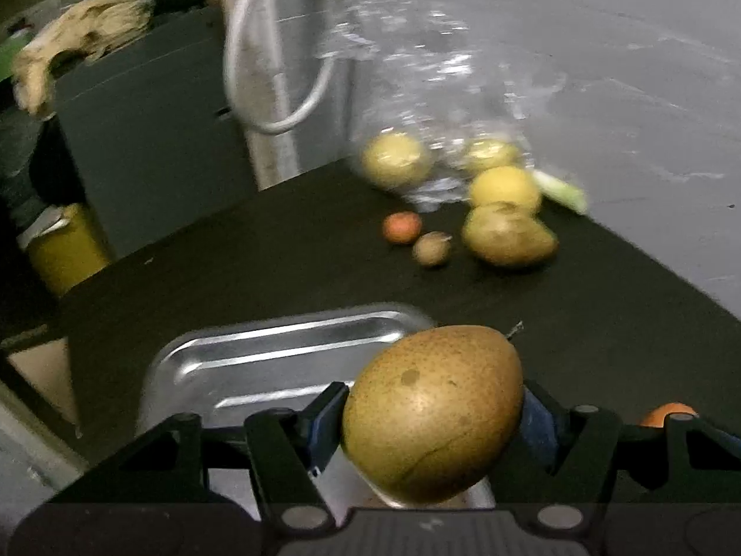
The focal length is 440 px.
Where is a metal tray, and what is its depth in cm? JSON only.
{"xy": [264, 347], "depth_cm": 28.5}
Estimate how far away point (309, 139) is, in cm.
71.0
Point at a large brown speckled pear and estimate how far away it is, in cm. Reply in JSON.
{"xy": [433, 409], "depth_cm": 12.2}
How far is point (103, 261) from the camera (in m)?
1.256
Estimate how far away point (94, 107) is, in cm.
68.1
